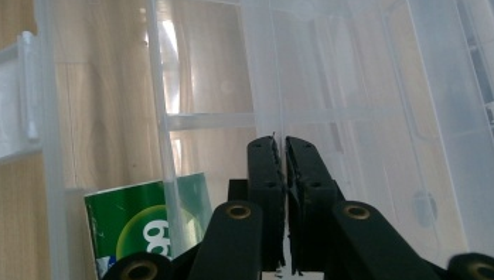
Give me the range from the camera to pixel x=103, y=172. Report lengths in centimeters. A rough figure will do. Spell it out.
twenty-six centimetres
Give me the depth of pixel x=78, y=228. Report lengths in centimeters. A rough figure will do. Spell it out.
seventeen centimetres
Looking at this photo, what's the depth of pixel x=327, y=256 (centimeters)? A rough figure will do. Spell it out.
eight centimetres
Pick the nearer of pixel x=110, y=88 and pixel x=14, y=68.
pixel x=14, y=68
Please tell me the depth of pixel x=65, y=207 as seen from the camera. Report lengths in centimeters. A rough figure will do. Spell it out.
seventeen centimetres
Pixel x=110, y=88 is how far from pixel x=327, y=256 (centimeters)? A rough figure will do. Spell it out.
twenty-six centimetres
